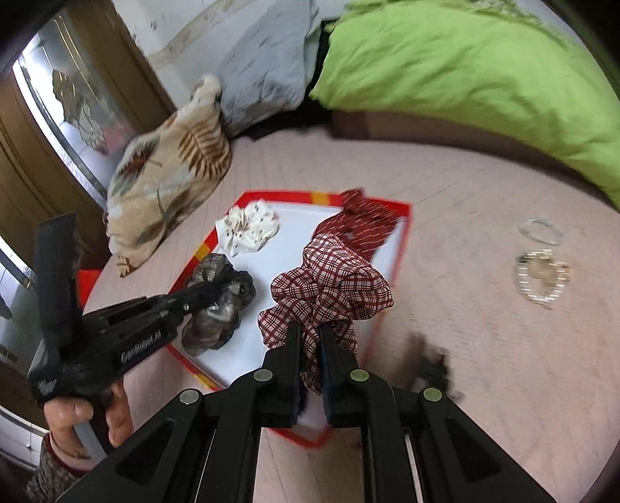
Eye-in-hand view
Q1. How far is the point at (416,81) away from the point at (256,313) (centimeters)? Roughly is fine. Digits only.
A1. 40

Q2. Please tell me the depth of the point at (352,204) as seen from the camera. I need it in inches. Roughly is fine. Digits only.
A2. 10

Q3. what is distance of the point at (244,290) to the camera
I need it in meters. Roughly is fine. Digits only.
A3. 0.22

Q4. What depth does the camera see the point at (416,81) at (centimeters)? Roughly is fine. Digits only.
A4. 25

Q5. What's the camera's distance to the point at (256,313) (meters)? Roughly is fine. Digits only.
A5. 0.26

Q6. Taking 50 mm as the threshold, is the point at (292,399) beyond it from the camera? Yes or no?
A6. yes

